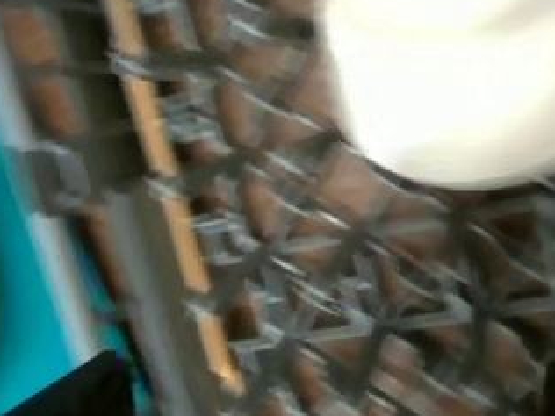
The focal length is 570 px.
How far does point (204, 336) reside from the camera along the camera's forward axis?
1.106ft

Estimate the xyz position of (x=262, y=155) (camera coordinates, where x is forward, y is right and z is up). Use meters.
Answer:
(0.321, -0.008, 0.030)

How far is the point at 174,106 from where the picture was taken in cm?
32.3

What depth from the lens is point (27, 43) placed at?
269mm

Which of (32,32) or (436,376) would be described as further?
(436,376)

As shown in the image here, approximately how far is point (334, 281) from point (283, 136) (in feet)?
0.283

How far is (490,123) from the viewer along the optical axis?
17.2cm

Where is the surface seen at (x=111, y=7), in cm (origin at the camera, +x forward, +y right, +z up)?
(31.7, -9.0, 11.0)

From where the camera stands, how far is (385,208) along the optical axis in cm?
30.4

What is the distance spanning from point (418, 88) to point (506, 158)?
37 millimetres

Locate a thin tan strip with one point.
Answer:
(139, 90)

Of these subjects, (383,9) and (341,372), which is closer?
(383,9)

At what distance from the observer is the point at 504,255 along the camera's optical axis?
0.285m

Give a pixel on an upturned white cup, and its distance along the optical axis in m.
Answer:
[483,28], 0.164 m

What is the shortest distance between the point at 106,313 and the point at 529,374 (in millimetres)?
218

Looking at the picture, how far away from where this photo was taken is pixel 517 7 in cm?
16.1

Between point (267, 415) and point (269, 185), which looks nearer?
point (269, 185)

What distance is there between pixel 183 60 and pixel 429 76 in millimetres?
141

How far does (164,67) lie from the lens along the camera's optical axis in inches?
10.47
